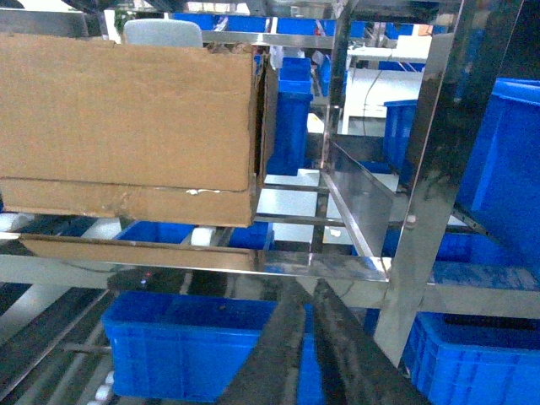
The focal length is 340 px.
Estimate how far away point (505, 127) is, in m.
0.381
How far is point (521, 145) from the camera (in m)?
0.357
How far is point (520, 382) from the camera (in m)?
0.582
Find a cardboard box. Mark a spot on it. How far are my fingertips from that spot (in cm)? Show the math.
Where the fingertips would meet: pixel (306, 285), depth ≈ 10.1 cm
Cardboard box: pixel (132, 131), depth ≈ 35.0 cm
Forward = object depth − fingertip depth = 35.0 − 10.1 = 24.9 cm
Right of the fingertips ≈ -15.9 cm
Down from the fingertips ≈ -10.4 cm
Total distance = √(forward² + right² + down²) = √(24.9² + (-15.9)² + (-10.4)²) = 31.3 cm
